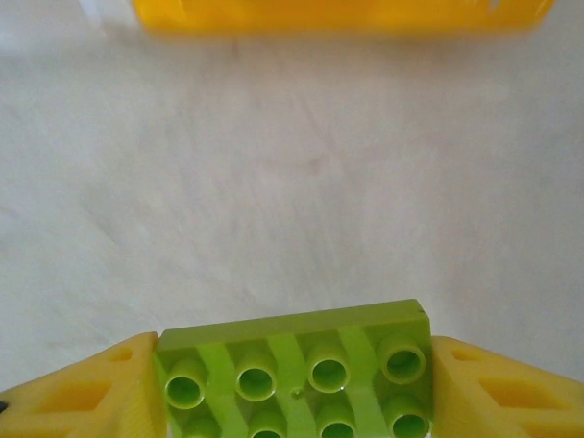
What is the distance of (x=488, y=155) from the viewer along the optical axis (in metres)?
0.14

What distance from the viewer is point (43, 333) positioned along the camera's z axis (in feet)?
0.53

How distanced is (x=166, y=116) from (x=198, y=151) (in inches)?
0.75

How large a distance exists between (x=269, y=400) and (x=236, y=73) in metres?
0.12

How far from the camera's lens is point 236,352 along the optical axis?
8.3cm

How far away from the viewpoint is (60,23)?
15.0 centimetres

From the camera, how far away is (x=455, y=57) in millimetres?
139

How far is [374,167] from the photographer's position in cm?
14.4

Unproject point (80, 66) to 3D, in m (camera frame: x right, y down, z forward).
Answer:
(-0.086, -0.062, 0.151)

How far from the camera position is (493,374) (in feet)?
0.23

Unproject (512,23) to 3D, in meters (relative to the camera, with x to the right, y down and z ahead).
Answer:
(0.064, -0.057, 0.108)

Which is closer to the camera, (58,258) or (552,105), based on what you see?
(552,105)

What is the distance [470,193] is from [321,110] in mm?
64

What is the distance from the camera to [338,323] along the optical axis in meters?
0.09

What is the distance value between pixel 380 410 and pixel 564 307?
3.97 inches

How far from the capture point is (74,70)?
15.2cm

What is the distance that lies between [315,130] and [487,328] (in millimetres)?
101

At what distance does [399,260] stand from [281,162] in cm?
5.9

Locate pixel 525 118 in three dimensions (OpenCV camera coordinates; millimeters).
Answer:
(86, -37, 138)
